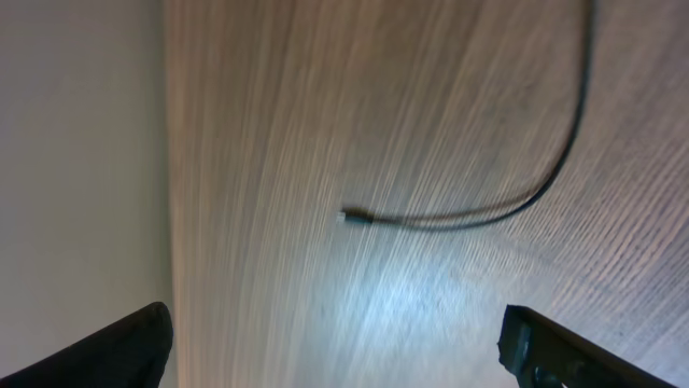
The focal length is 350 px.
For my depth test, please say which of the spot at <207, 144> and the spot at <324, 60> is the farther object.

spot at <207, 144>

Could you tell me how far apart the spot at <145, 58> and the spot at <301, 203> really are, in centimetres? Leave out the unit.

18.9

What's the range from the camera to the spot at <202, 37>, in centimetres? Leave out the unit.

28.3

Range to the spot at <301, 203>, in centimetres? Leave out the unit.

29.4

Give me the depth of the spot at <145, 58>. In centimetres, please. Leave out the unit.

30.5

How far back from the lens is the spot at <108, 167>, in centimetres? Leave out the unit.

31.2

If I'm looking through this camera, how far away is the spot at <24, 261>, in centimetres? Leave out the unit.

27.5

